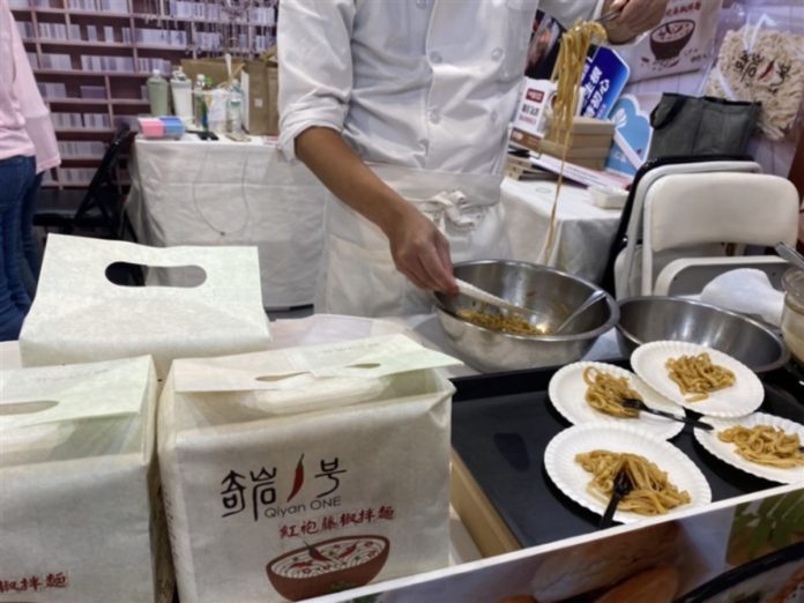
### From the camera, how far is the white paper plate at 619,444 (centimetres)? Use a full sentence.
Relative to the camera, the white paper plate at 619,444 sits at a depth of 97.7 cm.

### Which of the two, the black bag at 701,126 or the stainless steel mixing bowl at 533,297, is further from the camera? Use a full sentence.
Checking the black bag at 701,126 against the stainless steel mixing bowl at 533,297, the farther from the camera turns out to be the black bag.

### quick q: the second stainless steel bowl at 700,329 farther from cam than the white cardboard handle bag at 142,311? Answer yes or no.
yes

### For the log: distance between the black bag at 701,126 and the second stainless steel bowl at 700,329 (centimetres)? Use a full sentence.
The direct distance between the black bag at 701,126 and the second stainless steel bowl at 700,329 works out to 134.5 cm.

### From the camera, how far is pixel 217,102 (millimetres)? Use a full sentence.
From the lens, pixel 217,102 is about 2766 mm away.

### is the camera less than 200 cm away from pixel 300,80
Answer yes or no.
yes

